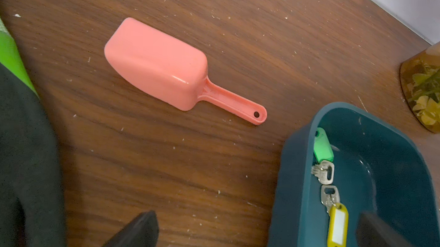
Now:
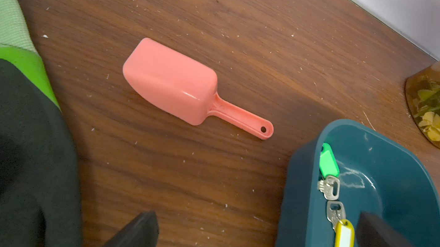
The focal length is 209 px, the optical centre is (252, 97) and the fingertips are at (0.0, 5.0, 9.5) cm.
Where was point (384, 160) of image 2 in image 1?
[378, 144]
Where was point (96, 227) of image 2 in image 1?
[81, 216]
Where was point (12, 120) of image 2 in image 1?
out of view
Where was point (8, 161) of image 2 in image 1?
out of view
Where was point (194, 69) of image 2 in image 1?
[183, 52]
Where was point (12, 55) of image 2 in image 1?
out of view
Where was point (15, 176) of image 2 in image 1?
out of view
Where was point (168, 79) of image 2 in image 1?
[154, 62]
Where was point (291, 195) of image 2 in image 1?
[285, 180]
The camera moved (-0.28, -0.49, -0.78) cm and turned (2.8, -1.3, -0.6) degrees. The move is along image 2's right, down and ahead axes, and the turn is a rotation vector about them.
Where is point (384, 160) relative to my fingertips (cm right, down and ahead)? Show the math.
In image 1: (378, 144)
Lens distortion: small
Corrected for the turn = (378, 144) rotated by (-2.8, 1.3, 0.6) degrees = (386, 157)
Parallax in y = 157 - 160 = -3 px, too small to triangulate
Estimated depth ≈ 24.1 cm
Right of the camera ≈ 15.2 cm
Down from the camera ≈ 6.7 cm
From the fingertips = (right, down, depth) - fingertips = (15.2, 6.7, 24.1) - (0.0, 5.0, 9.5) = (15.2, 1.7, 14.6) cm
Between the fingers? no
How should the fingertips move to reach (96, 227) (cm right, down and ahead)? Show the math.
In image 1: (81, 216)
Lens distortion: small
Corrected for the turn = (81, 216) rotated by (-2.8, 1.3, 0.6) degrees = (83, 226)
Parallax in x = 83 - 96 = -13 px
Pixels from centre = 83 - 252 = -169 px
Depth = (focal length × move right - pixels from centre × move ahead) / parallax = (209 × (-0.28) - (-169) × (-0.78)) / (-13) = (-58.52 - 131.82) / (-13) = -190.34 / (-13) = 14.6 cm
Right of the camera ≈ -11.0 cm
Down from the camera ≈ 8.5 cm
From the fingertips = (right, down, depth) - fingertips = (-11.0, 8.5, 14.6) - (0.0, 5.0, 9.5) = (-11.0, 3.5, 5.1) cm
Between the fingers? no
